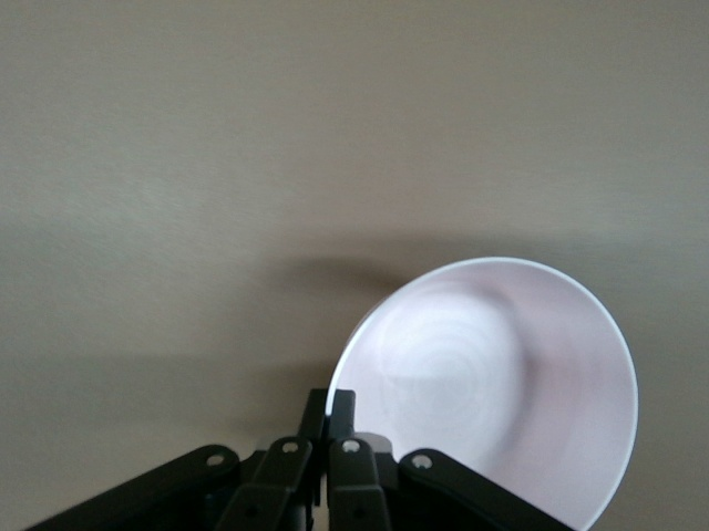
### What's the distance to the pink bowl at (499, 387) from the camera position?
Estimated at 20.0 cm.

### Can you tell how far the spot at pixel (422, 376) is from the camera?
Looks like 19.9 cm.

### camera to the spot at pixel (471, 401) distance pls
About 20.1 cm from the camera.

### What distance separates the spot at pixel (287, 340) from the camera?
22.1 cm.

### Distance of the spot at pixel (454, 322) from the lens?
19.6 cm, roughly.

